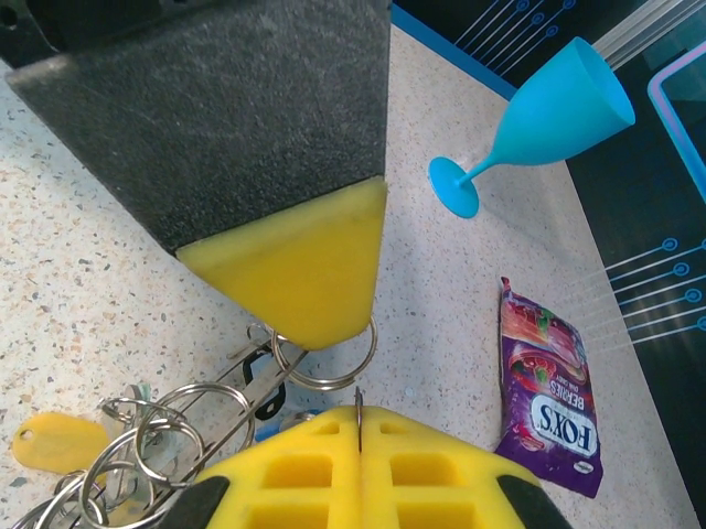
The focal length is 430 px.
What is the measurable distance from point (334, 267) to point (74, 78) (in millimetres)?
46

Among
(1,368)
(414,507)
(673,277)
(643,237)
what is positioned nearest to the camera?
(414,507)

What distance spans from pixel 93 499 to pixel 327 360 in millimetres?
142

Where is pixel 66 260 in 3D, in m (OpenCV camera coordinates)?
(-0.143, -0.004, 0.212)

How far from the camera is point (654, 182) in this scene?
1.966 ft

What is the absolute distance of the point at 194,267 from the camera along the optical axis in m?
0.066

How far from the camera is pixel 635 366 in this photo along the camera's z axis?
0.553 m

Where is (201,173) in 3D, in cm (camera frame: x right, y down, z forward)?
(-2.3, -1.4, 6.3)

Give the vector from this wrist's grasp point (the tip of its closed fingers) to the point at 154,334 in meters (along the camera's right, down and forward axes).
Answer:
(-0.105, 0.000, 0.131)

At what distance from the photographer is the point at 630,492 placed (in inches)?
16.80

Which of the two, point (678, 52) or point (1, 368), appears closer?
point (1, 368)

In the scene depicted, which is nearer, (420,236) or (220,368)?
(220,368)

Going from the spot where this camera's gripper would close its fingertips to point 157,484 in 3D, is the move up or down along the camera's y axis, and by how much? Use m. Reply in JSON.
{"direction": "down", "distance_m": 0.059}

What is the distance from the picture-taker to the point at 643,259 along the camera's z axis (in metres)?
0.589

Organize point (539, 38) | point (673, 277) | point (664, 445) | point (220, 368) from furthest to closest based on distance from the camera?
point (539, 38)
point (673, 277)
point (664, 445)
point (220, 368)

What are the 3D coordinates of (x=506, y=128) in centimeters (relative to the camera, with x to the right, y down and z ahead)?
(13.5, -12.5, 38.2)

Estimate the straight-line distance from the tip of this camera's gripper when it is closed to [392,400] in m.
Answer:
0.214

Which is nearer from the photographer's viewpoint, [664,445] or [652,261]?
[664,445]

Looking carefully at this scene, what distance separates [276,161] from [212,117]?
1.1 cm

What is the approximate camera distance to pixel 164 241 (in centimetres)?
6.6

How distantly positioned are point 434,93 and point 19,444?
0.514 m

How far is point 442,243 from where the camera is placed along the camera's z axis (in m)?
0.409

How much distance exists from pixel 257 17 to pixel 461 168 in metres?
0.461

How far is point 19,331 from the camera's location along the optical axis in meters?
0.190

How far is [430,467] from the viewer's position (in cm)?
7.2

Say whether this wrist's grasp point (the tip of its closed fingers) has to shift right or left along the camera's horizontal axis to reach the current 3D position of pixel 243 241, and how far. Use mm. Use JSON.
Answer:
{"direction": "left", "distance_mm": 18}

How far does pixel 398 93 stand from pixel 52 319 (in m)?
0.401
